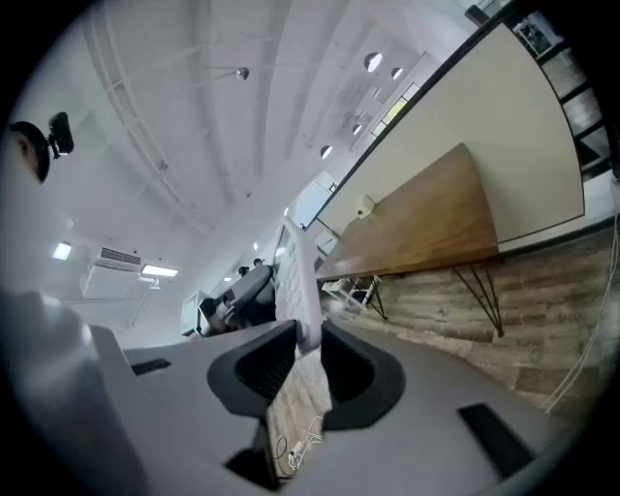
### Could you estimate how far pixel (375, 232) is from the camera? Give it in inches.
Estimated at 26.3 inches.

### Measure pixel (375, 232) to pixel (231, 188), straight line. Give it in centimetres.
Around 448.7 centimetres.

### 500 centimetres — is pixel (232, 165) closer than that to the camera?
Yep

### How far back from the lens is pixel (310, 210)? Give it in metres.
Close to 5.837 metres.

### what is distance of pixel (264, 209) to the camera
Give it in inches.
I'd estimate 194.0 inches.

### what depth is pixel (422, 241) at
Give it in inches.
13.3 inches from the camera.

